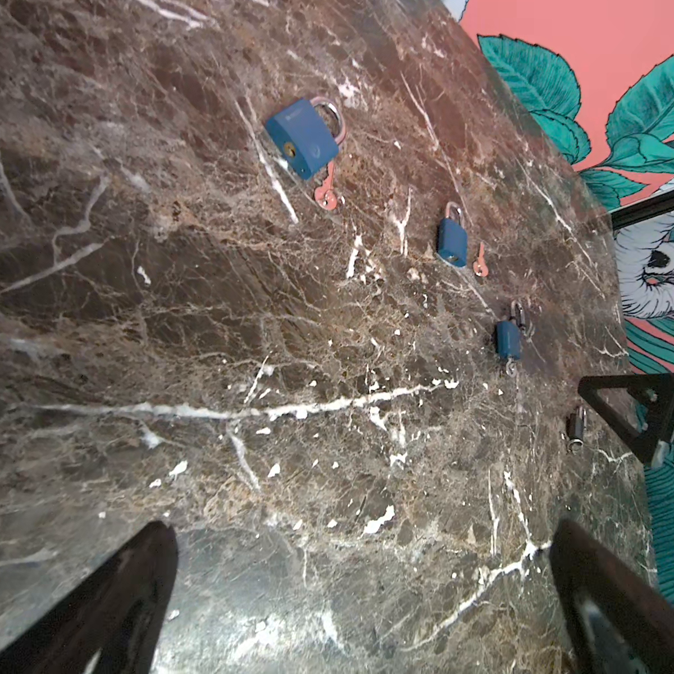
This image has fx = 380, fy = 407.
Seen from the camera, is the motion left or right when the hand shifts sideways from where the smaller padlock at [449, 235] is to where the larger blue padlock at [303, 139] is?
Left.

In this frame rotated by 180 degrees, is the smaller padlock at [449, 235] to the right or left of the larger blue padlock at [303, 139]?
Left.

